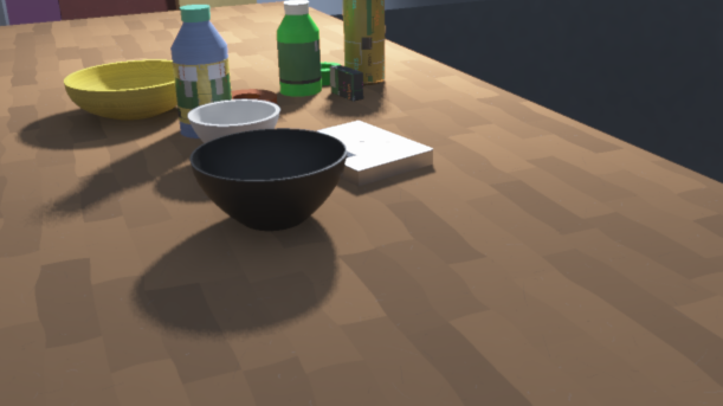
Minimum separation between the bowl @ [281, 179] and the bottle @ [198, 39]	16.4 cm
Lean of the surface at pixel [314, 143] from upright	15°
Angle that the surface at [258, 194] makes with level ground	74°
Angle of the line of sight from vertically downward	67°
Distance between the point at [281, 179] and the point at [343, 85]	40.9 cm
